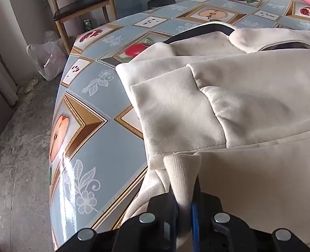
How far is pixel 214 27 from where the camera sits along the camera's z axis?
0.904 ft

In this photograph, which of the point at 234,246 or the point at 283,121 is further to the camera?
the point at 283,121

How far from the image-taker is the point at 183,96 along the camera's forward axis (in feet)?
0.626

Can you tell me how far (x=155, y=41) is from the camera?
33.5 cm

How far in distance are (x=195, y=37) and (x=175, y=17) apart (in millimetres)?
174

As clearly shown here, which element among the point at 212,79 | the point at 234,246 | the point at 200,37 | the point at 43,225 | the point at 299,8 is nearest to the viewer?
the point at 234,246

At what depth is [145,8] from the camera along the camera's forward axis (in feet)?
4.986

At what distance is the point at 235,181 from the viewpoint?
0.127 meters

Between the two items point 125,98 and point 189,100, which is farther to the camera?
point 125,98

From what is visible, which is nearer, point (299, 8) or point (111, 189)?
point (111, 189)

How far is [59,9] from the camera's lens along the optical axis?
1088 mm

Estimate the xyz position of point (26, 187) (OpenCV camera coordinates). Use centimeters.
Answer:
(-61.2, 27.3, 74.4)

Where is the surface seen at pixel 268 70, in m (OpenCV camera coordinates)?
(0.143, -0.073, 0.214)

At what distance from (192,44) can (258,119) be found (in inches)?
6.67

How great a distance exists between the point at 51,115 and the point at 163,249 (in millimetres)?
1116

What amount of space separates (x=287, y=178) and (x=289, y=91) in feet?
0.408

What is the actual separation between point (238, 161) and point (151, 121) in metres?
0.080

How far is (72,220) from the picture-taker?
158mm

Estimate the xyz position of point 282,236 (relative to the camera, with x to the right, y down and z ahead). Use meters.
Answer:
(0.049, 0.044, 0.057)

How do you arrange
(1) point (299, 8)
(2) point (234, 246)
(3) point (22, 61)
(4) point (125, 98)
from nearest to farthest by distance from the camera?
(2) point (234, 246) → (4) point (125, 98) → (1) point (299, 8) → (3) point (22, 61)

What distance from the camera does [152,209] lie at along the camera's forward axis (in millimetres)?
88

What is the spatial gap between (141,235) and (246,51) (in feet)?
0.884

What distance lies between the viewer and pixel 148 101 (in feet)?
0.660
